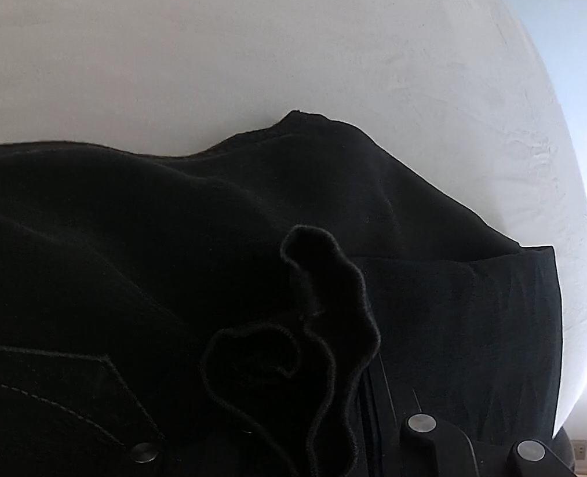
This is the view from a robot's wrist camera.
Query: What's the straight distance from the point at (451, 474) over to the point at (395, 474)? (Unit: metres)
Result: 0.012 m
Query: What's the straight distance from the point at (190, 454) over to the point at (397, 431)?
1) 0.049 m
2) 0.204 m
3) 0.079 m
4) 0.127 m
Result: 1) 0.049 m
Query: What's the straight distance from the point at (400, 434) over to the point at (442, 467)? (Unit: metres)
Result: 0.016 m
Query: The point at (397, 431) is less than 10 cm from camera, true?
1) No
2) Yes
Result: 2) Yes
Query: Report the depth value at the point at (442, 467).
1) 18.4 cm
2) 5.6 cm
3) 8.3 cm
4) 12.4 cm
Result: 2) 5.6 cm
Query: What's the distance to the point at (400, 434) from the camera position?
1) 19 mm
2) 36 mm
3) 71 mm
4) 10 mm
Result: 3) 71 mm
